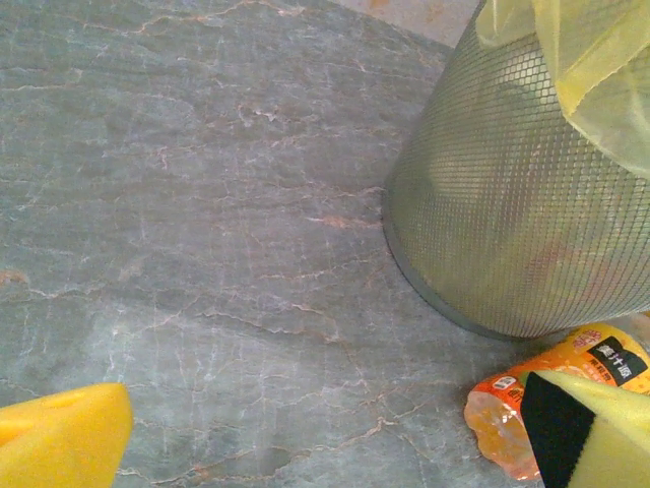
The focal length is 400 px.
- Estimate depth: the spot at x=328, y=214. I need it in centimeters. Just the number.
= 34.9
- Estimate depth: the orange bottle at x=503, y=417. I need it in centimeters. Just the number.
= 25.7
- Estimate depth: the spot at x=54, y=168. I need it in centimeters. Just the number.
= 30.8
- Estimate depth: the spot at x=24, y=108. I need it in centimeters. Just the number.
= 32.6
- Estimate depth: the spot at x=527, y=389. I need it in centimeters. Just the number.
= 9.1
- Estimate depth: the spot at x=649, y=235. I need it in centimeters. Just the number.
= 17.3
